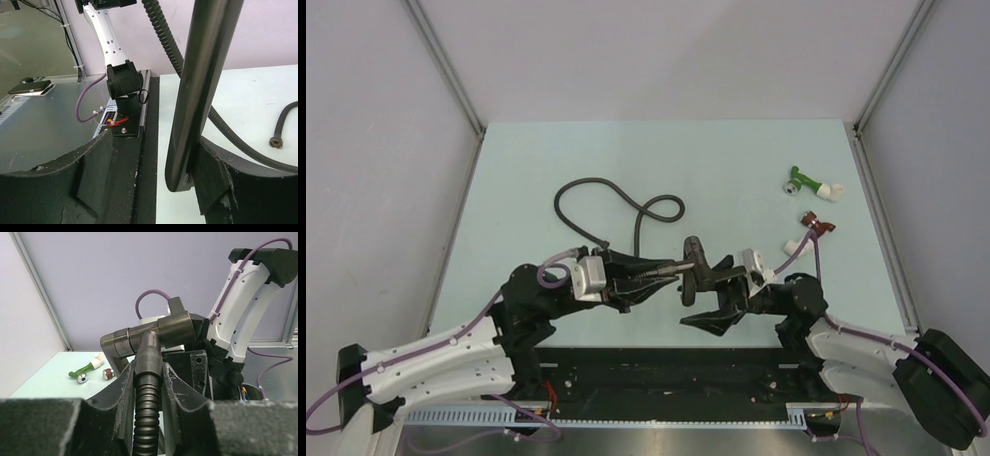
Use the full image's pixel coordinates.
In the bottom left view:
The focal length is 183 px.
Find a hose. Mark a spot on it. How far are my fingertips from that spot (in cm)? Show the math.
Where the fingertips would meet: pixel (148, 367), depth ~ 14.9 cm
Hose: pixel (146, 414), depth ~ 11.0 cm
Ahead = object depth - fingertip depth = 11.0 - 14.9 = -3.9 cm
Right of the fingertips ~ -0.1 cm
Down from the fingertips ~ 2.4 cm
Distance = sqrt(ahead**2 + right**2 + down**2) = sqrt((-3.9)**2 + (-0.1)**2 + 2.4**2) = 4.6 cm
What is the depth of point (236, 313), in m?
0.373
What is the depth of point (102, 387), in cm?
66.2
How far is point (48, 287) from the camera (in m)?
0.842
